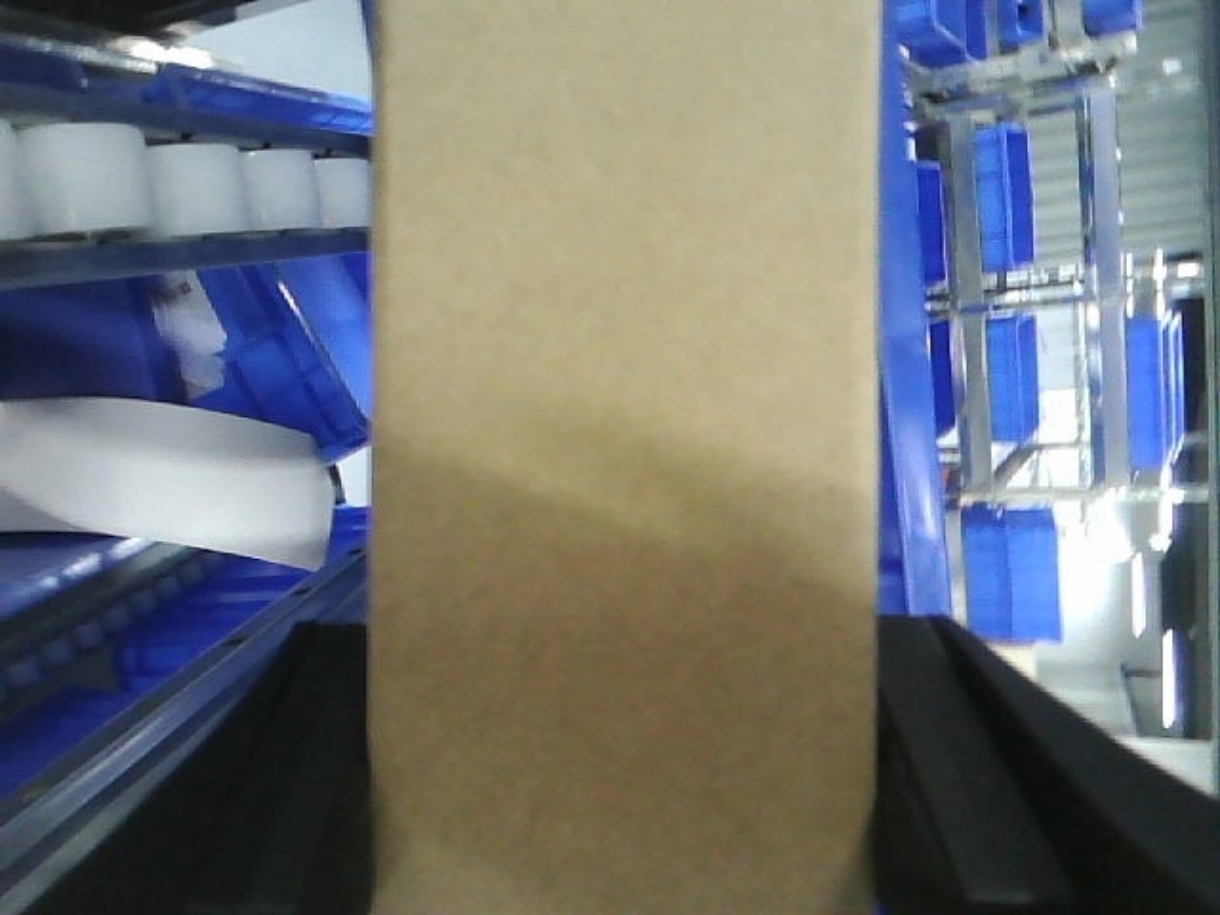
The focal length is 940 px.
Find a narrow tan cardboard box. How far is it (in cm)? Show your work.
Pixel: (630, 199)
Opposite edges: (376, 457), (874, 457)
Span in pixels = 874 - 376 = 498 px
True span ≈ 4.9 cm
Depth = focal length · true span / span in pixels = 940 · 4.9 / 498 = 9.2 cm
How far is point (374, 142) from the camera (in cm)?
9.4
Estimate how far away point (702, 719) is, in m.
0.091
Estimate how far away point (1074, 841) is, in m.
0.073
